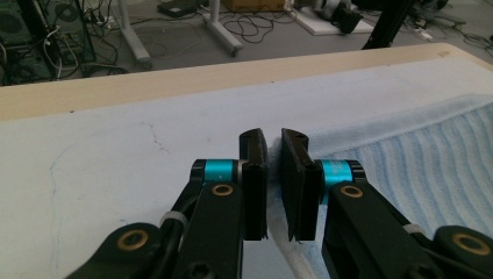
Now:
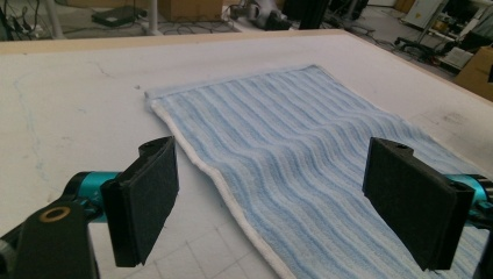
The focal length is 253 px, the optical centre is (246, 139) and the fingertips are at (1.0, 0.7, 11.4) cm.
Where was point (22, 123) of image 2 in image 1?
[47, 248]
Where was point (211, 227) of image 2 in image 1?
out of view
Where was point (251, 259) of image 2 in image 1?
out of view
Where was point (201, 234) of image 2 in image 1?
out of view
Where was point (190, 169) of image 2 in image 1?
out of view
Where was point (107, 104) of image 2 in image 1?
[156, 204]
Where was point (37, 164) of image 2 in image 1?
out of view
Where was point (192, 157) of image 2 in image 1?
out of view
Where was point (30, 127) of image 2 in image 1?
[55, 255]
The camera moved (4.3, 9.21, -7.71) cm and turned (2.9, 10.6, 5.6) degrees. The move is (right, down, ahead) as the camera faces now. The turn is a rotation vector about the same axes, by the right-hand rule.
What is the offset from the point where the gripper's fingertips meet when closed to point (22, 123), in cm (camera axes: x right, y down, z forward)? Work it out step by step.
Same point in image 1: (47, 248)
Lens distortion: small
With the camera's turn undone = (47, 248) rotated by (-2.9, -10.6, -5.6) degrees = (-35, 312)
Shift in y = 312 - 123 = 189 px
Pixels from centre = 312 - 139 = 173 px
Depth = (focal length × move down - pixels from centre × move ahead) / shift = (253 × 9.21 - 173 × (-7.71)) / 189 = (2330.13 - (-1333.83)) / 189 = 3663.96 / 189 = 19.4 cm
Right of the camera ≈ -17.4 cm
Down from the camera ≈ -1.2 cm
Offset = (right, down, depth) - fingertips = (-17.4, -1.2, 19.4) - (1.0, 0.7, 11.4) = (-18.4, -1.9, 8.0) cm
Between the fingers? no
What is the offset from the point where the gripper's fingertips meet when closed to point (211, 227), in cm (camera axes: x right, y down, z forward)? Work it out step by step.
Same point in image 1: out of view, so can't triangulate
Depth ≈ 16.0 cm
Right of the camera = (x - centre x) × depth / focal length = (211 - 246) × 16.0 / 253 = -2.2 cm
Down from the camera = (y - centre y) × depth / focal length = (227 - 139) × 16.0 / 253 = 5.6 cm
Offset = (right, down, depth) - fingertips = (-2.2, 5.6, 16.0) - (1.0, 0.7, 11.4) = (-3.2, 4.9, 4.6) cm
Between the fingers? no
